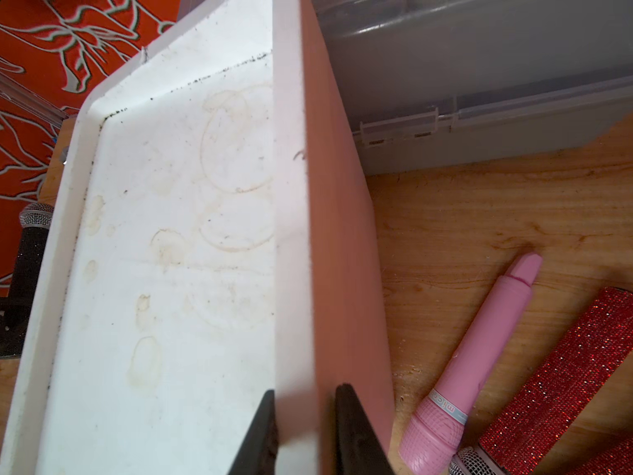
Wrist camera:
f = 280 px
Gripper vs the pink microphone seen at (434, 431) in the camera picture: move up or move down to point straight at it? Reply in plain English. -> I'd say down.
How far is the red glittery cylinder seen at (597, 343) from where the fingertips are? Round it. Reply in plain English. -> The fingertips are 29cm from the red glittery cylinder seen at (597, 343).
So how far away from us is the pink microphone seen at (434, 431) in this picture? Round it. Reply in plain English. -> Estimated at 26cm.
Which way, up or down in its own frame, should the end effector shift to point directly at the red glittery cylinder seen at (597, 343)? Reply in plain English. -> To aim directly at the red glittery cylinder seen at (597, 343), the end effector must shift, in its own frame, down.
